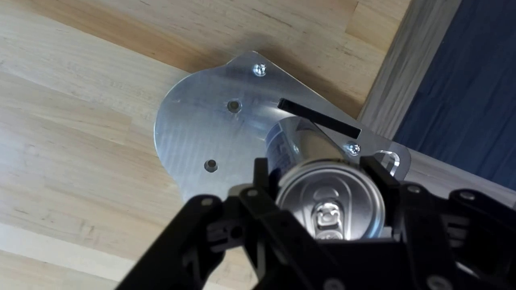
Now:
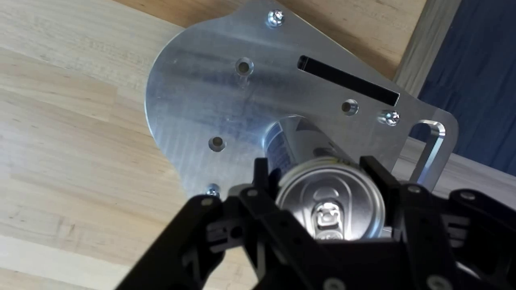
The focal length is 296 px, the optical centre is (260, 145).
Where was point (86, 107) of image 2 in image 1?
[106, 133]
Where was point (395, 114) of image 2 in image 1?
[356, 146]
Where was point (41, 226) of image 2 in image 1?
[67, 226]
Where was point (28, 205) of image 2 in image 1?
[57, 209]
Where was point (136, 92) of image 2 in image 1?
[147, 122]
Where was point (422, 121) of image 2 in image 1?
[380, 151]
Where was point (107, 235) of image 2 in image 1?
[119, 235]
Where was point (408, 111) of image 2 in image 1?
[368, 143]
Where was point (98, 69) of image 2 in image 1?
[117, 103]
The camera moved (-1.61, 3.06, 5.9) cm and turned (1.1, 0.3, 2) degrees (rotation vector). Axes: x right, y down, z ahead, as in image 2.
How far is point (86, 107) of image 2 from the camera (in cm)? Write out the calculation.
In image 1: (106, 133)
Lens distortion: small
Without the rotation = (106, 133) rotated by (-1.1, -0.3, -2) degrees = (104, 144)
Shift in y = 144 - 107 = 37 px
Pixels from centre = 144 - 145 = -1 px
Depth = (focal length · move down - pixels from centre · move ahead) / shift = (296 · 3.06 - (-1) · 5.9) / 37 = (905.76 - (-5.9)) / 37 = 911.66 / 37 = 24.6 cm
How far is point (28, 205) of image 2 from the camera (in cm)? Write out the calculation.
In image 1: (57, 209)
Lens distortion: small
Without the rotation = (57, 209) rotated by (-1.1, -0.3, -2) degrees = (56, 222)
Shift in x = 56 - 28 = 28 px
Pixels from centre = 56 - 260 = -204 px
Depth = (focal length · move right - pixels from centre · move ahead) / shift = (296 · (-1.61) - (-204) · 5.9) / 28 = (-476.56 - (-1203.6)) / 28 = 727.04 / 28 = 26.0 cm
